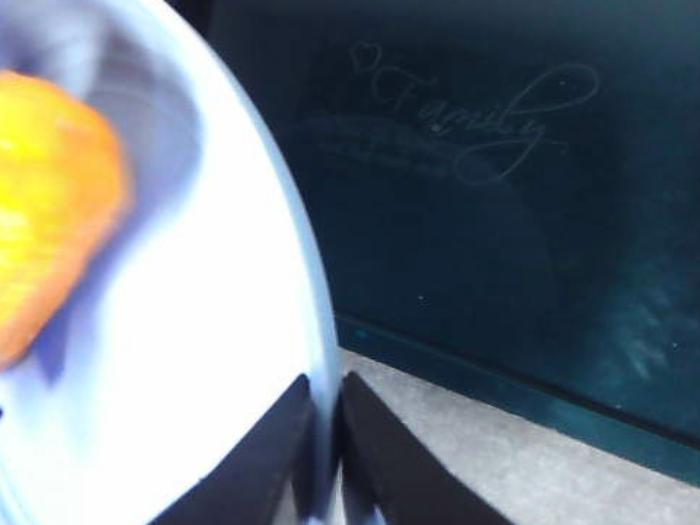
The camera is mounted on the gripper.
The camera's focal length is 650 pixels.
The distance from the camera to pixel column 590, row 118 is 19.8 centimetres.
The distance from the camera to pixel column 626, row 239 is 19.4 centimetres.
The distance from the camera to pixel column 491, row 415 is 21.2 centimetres.
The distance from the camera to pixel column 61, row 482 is 17.6 centimetres.
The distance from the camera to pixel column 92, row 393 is 16.6 centimetres.
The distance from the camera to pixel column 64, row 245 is 13.7 centimetres.
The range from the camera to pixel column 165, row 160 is 14.2 centimetres.
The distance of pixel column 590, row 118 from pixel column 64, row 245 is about 15.0 centimetres.
